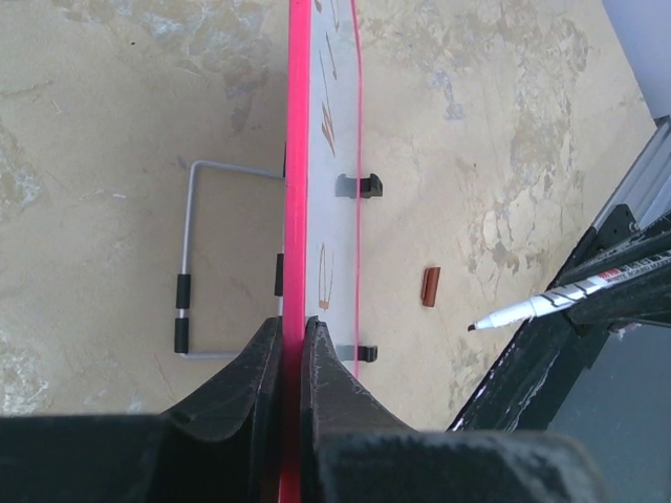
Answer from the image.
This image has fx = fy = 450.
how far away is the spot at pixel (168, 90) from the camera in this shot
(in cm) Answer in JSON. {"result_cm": 34.4}
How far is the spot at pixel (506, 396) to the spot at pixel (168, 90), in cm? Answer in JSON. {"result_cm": 46.7}
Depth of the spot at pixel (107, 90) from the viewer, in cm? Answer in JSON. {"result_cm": 32.2}
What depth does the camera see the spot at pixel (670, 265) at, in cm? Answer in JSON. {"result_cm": 19.5}
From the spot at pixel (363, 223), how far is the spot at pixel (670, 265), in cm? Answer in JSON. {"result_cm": 26.5}
